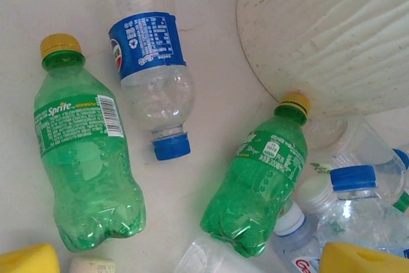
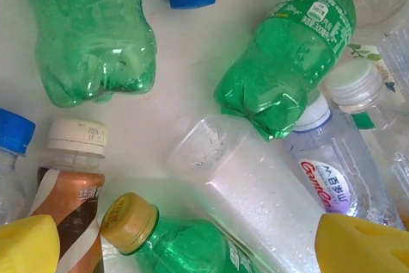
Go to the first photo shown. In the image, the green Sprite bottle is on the left.
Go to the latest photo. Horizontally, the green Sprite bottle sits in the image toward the right.
